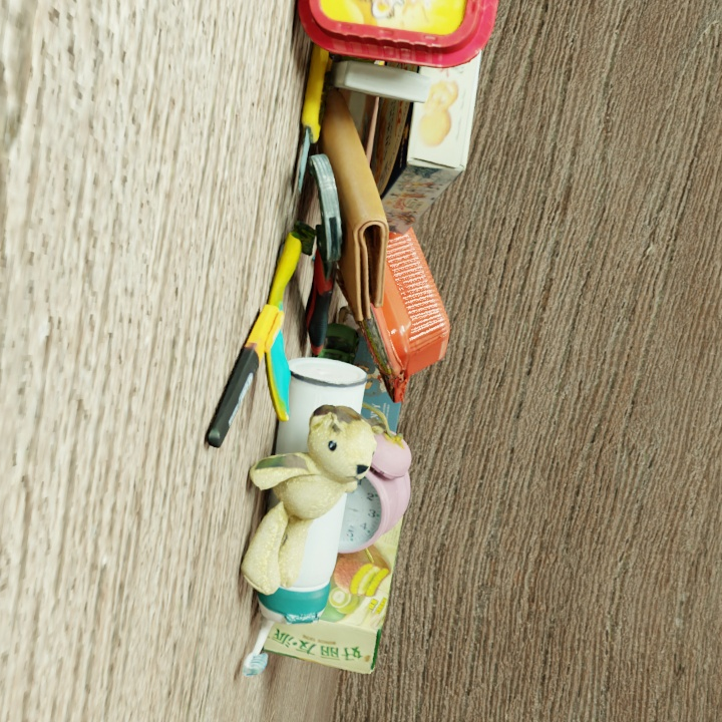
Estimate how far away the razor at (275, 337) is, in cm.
61.1
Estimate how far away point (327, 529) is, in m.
0.731
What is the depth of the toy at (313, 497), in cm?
68.2
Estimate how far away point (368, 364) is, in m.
1.044
